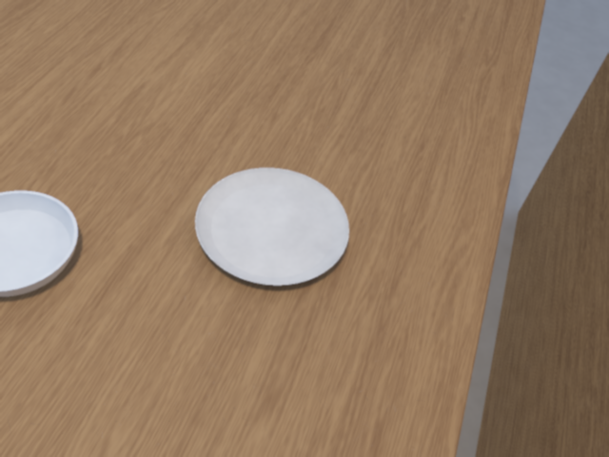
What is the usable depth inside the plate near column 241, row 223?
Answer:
~12 mm.
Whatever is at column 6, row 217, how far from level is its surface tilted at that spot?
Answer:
~1 degree.
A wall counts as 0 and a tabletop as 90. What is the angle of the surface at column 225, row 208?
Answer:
~90 degrees.
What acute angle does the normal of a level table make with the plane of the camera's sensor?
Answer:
~49 degrees.
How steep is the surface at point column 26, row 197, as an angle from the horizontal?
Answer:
~71 degrees.
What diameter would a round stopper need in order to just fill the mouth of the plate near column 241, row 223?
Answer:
~182 mm.
